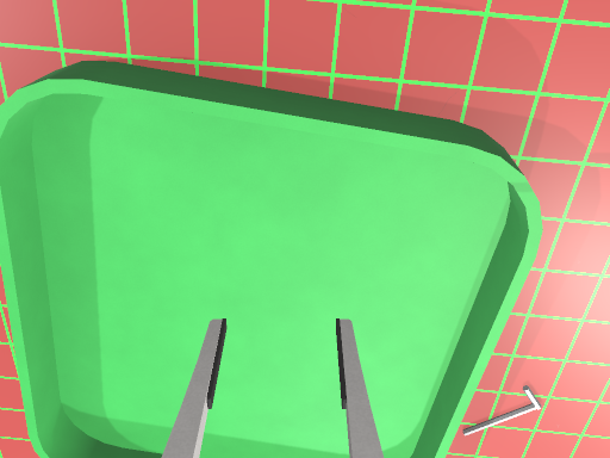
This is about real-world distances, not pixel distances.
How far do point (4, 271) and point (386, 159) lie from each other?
224 millimetres

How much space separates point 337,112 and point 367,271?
0.358 ft

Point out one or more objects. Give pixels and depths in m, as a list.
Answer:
- tray [250,252]: 0.324 m
- hex key [506,415]: 0.381 m

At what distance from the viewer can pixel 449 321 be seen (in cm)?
34.1

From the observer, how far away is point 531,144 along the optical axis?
283 mm

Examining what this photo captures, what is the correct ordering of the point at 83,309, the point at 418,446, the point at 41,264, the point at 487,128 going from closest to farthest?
the point at 487,128 < the point at 41,264 < the point at 83,309 < the point at 418,446

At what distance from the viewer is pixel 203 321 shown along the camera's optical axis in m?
0.354

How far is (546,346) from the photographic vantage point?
0.351 meters

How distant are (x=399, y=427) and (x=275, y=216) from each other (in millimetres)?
197

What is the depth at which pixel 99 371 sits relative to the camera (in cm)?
38.3

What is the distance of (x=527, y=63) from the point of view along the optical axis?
0.262 m

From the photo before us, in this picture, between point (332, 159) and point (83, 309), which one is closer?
point (332, 159)

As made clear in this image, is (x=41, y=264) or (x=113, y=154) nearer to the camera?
(x=113, y=154)

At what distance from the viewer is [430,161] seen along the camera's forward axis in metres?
0.288

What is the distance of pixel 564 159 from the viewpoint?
0.286m

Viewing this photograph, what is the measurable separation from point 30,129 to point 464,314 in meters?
0.279

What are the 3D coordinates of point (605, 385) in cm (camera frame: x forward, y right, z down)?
(36.5, 20.8, 10.8)

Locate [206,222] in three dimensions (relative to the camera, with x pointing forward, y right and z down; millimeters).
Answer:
(315, -59, -4)
